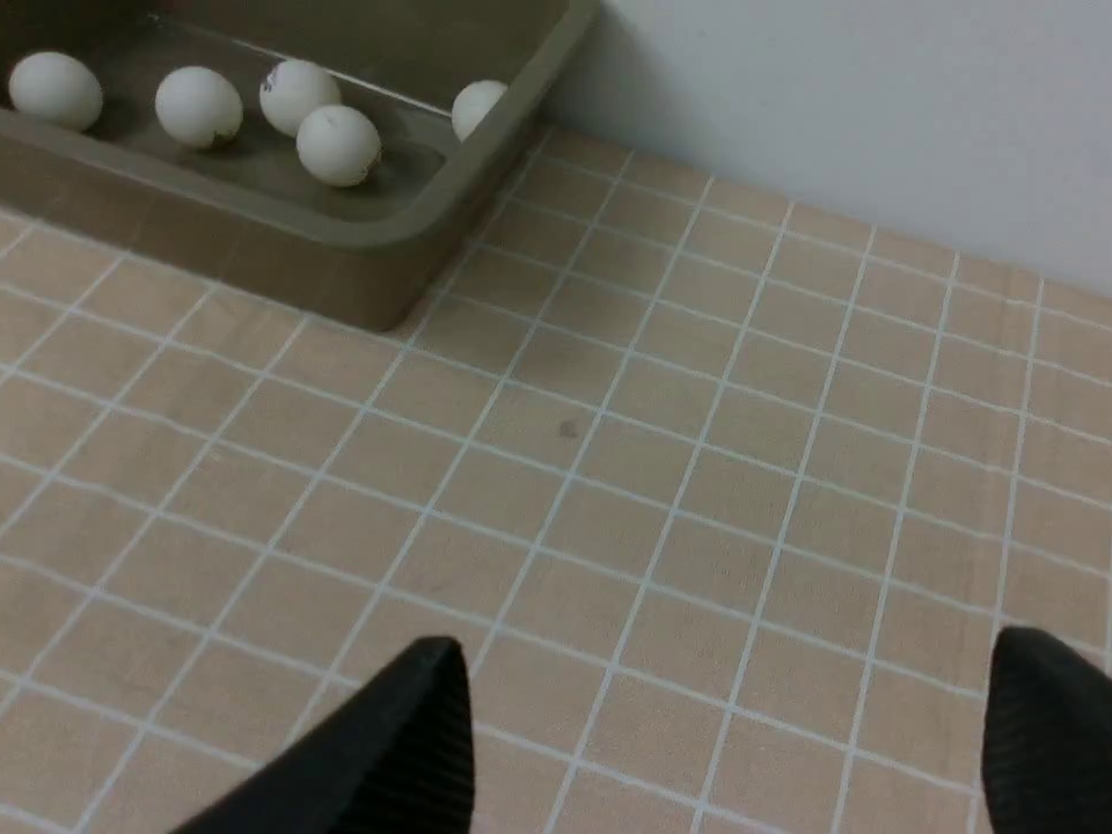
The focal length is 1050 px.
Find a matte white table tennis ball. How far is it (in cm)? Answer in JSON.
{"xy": [300, 88], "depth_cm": 53.3}
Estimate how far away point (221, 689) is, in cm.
38.0
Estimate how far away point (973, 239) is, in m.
0.58
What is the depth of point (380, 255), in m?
0.41
